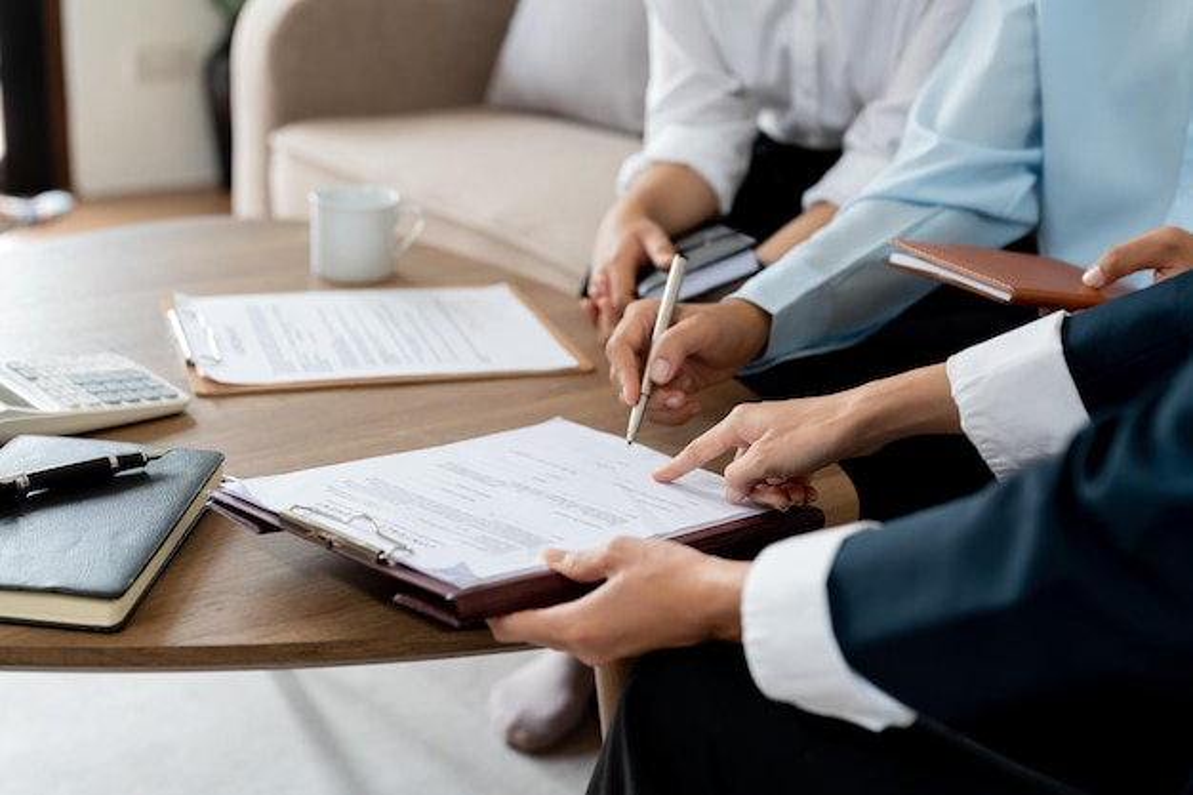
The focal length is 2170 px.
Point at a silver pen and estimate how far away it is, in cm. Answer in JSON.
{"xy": [654, 340], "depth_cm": 136.3}
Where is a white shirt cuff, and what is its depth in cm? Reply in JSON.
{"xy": [807, 633], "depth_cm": 101.9}
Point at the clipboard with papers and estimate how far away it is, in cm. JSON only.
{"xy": [498, 515], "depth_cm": 116.5}
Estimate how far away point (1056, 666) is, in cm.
98.7
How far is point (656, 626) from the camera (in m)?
1.070
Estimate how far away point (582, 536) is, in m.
1.152
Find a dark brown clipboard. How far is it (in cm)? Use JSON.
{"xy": [513, 588], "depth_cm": 108.9}
